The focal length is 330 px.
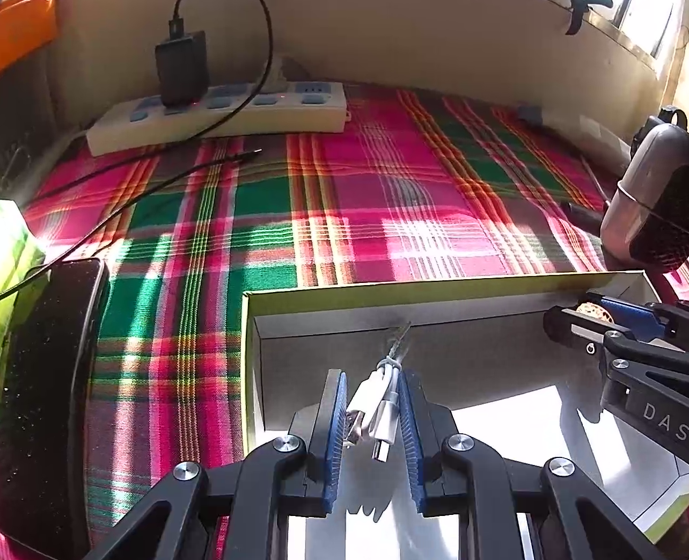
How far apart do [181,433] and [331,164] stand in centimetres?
20.3

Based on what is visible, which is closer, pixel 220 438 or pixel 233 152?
pixel 220 438

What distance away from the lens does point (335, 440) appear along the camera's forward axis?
0.258 ft

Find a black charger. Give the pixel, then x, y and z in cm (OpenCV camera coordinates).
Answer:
(181, 67), at (-14.6, -18.6, 22.0)

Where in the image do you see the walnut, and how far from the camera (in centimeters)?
[594,311], 14.0 centimeters

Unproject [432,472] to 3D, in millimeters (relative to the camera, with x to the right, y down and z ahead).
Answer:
(20, 46, 67)

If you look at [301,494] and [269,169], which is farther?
[269,169]

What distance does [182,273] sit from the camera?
166 mm

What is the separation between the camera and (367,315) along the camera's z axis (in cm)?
14.1

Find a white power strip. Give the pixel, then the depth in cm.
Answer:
(291, 119), 25.7 cm

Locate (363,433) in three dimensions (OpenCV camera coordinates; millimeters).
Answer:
(6, 56, 111)

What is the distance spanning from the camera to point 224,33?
0.285m

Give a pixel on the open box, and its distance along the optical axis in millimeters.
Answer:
(318, 300), 128 millimeters

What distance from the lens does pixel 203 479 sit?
63 mm

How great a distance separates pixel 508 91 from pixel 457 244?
13.93 inches

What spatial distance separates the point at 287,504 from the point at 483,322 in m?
0.134

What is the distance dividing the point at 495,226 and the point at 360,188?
0.325 feet

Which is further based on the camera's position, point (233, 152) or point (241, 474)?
point (233, 152)

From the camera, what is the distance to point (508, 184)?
0.259 m

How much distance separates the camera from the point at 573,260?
0.207 m

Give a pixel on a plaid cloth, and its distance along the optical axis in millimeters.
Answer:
(372, 198), 216 millimeters

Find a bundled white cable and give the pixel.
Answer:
(380,408)

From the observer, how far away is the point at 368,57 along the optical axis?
342 mm
